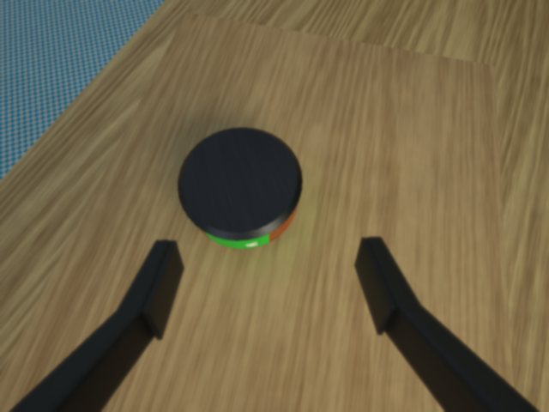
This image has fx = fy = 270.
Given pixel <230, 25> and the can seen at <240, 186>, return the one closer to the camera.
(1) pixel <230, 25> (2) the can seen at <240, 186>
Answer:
2
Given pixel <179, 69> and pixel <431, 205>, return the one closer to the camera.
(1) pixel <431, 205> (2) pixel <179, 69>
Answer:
1
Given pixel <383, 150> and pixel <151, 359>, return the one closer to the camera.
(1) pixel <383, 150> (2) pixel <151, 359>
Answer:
2
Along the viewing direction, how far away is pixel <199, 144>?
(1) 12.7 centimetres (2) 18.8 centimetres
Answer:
2
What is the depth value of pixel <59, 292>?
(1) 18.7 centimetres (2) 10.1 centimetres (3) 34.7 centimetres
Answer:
1
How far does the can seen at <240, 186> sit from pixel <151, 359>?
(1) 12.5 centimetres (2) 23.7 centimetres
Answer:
1
